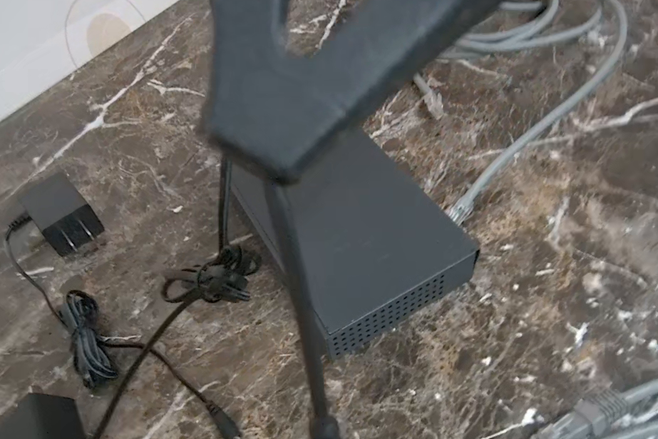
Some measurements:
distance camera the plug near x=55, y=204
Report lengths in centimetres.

33.3

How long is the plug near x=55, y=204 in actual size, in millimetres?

56

